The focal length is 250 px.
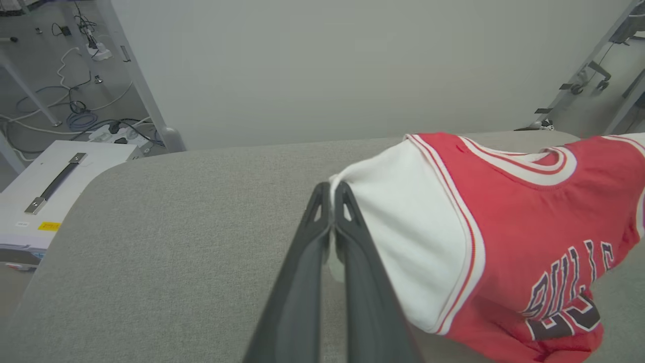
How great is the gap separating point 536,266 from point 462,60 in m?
0.599

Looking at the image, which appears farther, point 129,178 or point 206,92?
point 206,92

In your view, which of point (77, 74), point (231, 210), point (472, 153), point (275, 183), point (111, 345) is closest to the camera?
point (472, 153)

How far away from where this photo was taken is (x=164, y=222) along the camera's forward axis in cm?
33.5

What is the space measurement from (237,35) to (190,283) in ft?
1.544

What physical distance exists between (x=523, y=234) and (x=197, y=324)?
0.320 m

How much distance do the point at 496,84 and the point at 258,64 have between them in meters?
0.659

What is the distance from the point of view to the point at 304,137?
2.414 feet

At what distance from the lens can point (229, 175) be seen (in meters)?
0.399

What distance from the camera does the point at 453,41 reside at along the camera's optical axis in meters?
0.577

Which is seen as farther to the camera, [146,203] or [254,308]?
[146,203]

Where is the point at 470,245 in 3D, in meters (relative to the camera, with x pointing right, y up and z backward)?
(0.092, -0.044, -0.150)

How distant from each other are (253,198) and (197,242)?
3.71 inches

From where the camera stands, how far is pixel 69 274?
0.289 m

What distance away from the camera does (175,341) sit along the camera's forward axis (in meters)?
0.246

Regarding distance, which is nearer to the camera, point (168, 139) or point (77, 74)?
point (168, 139)

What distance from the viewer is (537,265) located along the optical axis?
0.614 feet

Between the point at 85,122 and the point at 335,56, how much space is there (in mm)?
1111

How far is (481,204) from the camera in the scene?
18.1 cm

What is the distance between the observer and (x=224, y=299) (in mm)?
274

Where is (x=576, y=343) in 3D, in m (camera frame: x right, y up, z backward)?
(0.257, -0.171, -0.229)

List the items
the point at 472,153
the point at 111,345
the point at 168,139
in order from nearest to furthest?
the point at 472,153 < the point at 111,345 < the point at 168,139

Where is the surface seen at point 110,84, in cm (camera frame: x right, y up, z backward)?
(-109.1, 46.0, -122.8)
